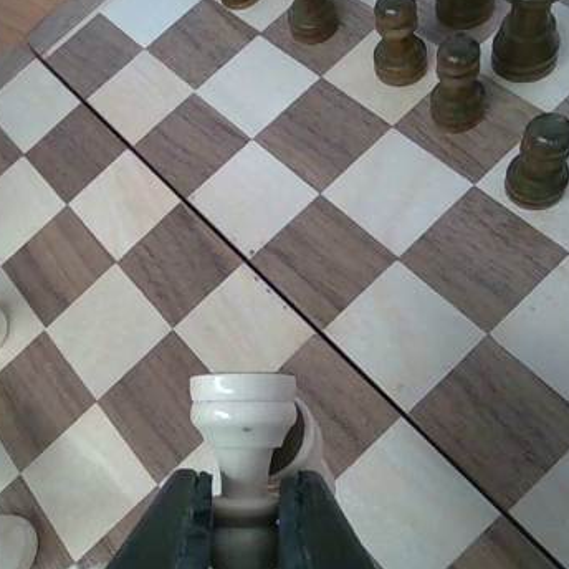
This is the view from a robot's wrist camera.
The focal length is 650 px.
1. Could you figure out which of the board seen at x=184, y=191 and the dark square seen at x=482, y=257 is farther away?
the board
